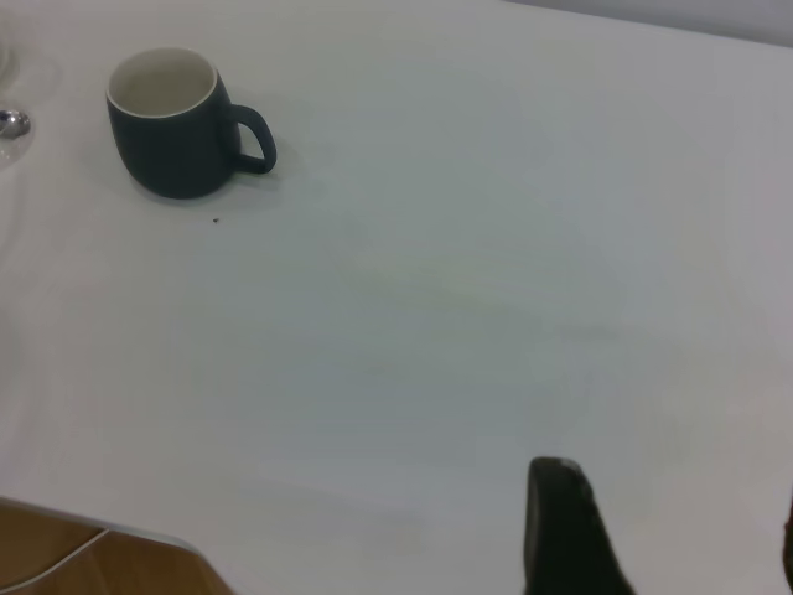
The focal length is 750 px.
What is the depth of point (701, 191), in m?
0.589
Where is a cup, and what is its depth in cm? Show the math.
Location: (169, 124)
Endpoints: (117, 145), (229, 103)
Apparent span = √((229 − 117)² + (145 − 103)²) = 120 px
Actual span ≈ 9.1 cm
Depth = focal length × actual span ÷ apparent span = 750 × 9.1 ÷ 120 = 56.9 cm
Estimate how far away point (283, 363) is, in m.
0.517
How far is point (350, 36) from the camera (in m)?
0.688
